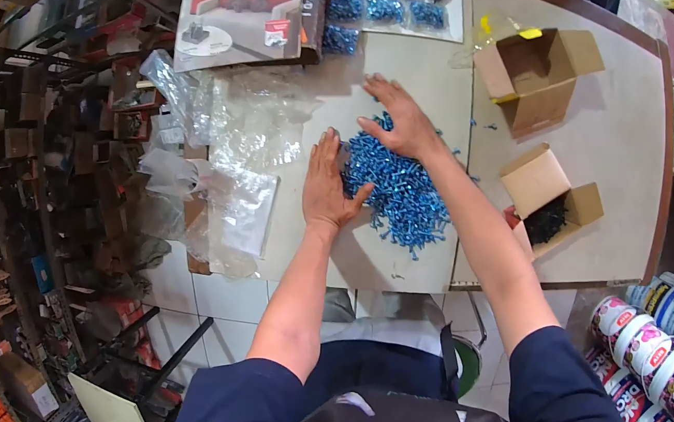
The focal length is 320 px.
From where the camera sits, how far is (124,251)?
140.3cm

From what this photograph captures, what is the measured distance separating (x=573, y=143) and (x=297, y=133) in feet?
1.758

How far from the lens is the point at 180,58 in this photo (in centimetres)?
42.0

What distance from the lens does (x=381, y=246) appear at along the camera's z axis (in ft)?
1.851

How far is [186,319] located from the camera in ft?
5.054

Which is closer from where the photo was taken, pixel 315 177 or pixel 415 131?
pixel 415 131

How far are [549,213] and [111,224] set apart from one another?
1.792 m

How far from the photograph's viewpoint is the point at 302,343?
30.5 centimetres

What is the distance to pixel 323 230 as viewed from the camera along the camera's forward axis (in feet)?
1.652

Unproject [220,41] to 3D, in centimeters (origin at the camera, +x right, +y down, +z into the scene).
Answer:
(-17.8, -25.7, 41.0)

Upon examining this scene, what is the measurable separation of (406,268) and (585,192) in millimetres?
363

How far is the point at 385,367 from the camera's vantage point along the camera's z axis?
1.614 ft

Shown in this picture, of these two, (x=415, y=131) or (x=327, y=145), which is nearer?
(x=415, y=131)

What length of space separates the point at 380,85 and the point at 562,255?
510mm

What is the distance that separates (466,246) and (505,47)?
41.7 cm

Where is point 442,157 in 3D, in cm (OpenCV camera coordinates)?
(15.4, -7.8, 44.6)

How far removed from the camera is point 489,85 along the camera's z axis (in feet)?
1.273

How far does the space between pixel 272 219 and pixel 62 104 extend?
4.822 feet

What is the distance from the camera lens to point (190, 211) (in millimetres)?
566

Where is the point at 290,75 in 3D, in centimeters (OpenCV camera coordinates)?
(-8.1, -23.0, 50.5)
